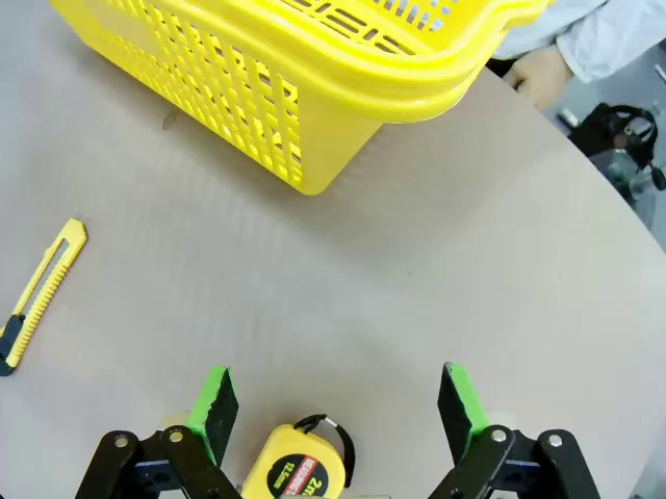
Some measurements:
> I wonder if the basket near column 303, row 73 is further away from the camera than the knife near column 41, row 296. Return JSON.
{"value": false}
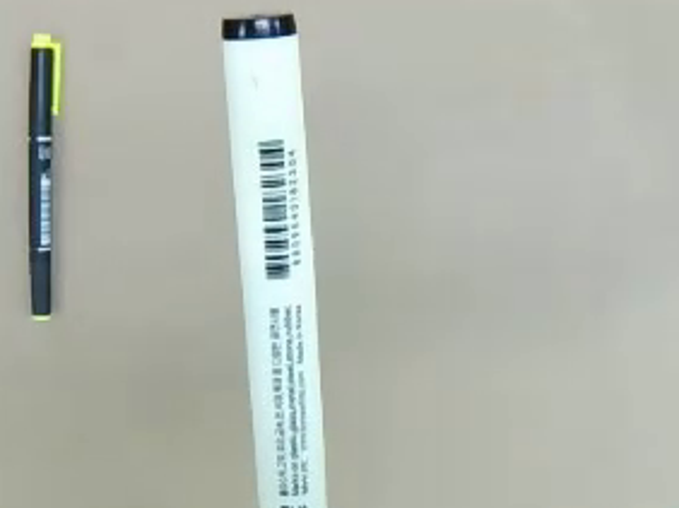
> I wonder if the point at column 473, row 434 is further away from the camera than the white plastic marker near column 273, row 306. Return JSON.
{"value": true}
